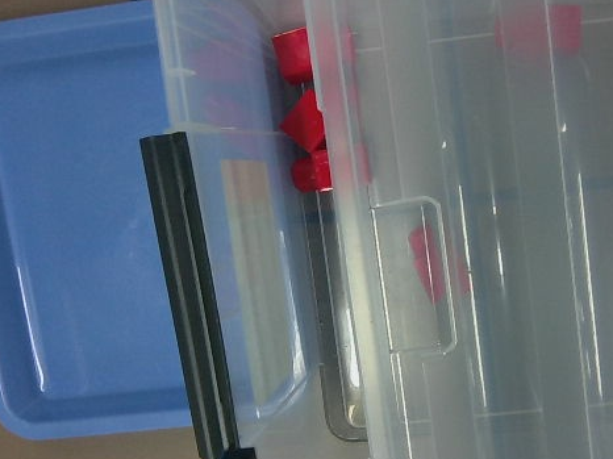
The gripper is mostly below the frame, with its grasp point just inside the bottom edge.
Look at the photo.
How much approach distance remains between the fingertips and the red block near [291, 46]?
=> About 30.3 centimetres
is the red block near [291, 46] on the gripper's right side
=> Nope
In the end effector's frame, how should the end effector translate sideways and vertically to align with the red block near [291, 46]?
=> Left 8.9 centimetres, then up 16.4 centimetres
